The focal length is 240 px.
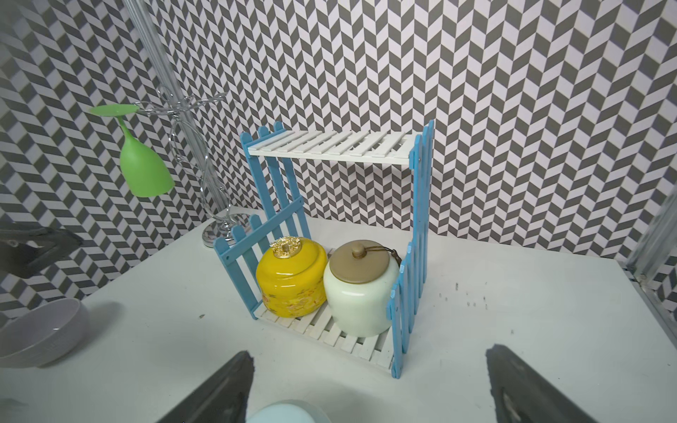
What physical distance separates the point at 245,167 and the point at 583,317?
34.29 inches

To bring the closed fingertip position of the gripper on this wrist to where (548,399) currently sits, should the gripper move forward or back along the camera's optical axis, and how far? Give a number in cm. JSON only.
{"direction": "back", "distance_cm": 3.0}

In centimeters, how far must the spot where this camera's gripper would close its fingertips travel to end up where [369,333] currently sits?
30.9

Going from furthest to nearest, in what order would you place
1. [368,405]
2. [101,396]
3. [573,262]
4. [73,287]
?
1. [73,287]
2. [573,262]
3. [101,396]
4. [368,405]

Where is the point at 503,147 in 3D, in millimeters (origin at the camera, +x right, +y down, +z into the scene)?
(300, -136, 473)

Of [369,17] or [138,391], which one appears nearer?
[138,391]

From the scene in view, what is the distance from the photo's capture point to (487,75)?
426 mm

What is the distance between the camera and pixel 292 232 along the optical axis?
1.783 ft

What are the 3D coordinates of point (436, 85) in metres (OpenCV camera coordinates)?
(0.161, -0.246, 0.460)

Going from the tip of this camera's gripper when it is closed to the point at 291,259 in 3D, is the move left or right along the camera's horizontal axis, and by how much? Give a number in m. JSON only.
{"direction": "left", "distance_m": 0.109}

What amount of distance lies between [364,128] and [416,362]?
1.475ft

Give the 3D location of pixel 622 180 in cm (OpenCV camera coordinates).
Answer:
(49.1, -6.9, 43.1)

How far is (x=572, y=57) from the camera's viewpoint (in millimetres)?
377

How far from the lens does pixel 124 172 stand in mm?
529

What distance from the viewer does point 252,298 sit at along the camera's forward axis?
45.0 centimetres

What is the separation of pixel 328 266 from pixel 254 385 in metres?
0.194

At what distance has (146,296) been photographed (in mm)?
506

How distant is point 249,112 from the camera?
647mm

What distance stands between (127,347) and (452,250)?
0.663 metres

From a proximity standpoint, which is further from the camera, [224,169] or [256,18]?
[224,169]

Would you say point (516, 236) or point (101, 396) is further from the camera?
point (516, 236)

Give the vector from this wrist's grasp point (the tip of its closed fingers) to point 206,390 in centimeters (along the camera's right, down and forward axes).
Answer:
(-4.9, -0.4, -2.5)

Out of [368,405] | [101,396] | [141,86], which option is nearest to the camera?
[368,405]

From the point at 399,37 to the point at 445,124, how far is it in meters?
0.177

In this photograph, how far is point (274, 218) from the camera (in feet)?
1.525

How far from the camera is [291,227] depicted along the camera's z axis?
0.534 meters

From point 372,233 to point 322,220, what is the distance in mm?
162
